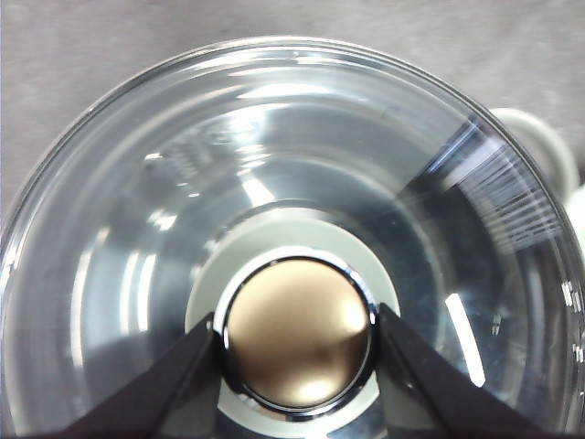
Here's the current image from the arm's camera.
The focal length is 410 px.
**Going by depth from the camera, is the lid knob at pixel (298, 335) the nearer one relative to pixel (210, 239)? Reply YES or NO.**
YES

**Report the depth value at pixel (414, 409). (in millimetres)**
Close to 82 millimetres.

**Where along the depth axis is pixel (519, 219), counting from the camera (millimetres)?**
Roughly 195 millimetres.

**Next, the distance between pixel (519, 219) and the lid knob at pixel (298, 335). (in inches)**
It's about 5 inches.

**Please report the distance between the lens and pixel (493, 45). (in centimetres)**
Looks like 35 centimetres.

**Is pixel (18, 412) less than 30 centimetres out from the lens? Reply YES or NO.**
YES

